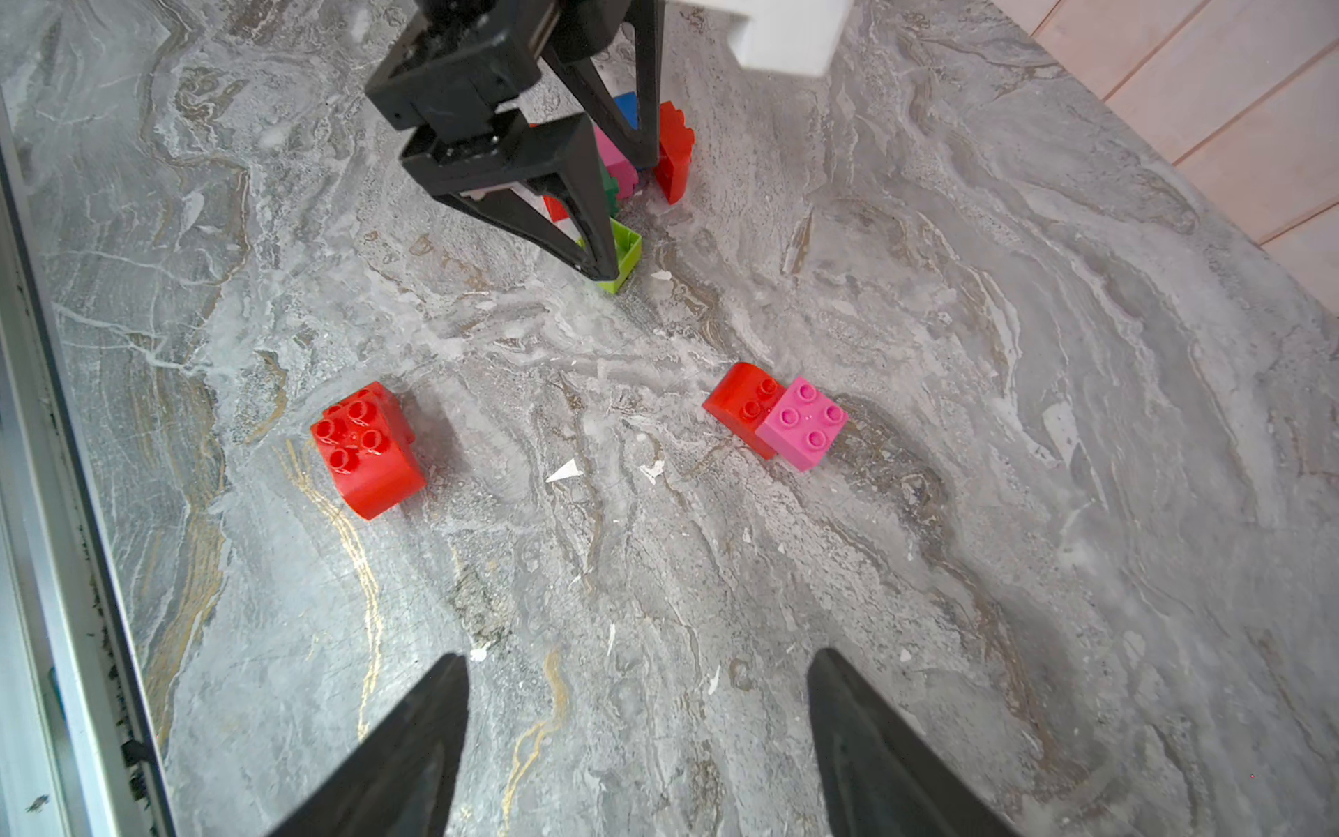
(1) In image terms, which way, right or left, should the gripper shift to go from the pink brick at [802, 425] over to the red square lego brick at [365, 437]?
Solution: left
(2) Which half of the photo could be discarded by mistake without losing the red square lego brick at [365, 437], right or left?
Solution: right
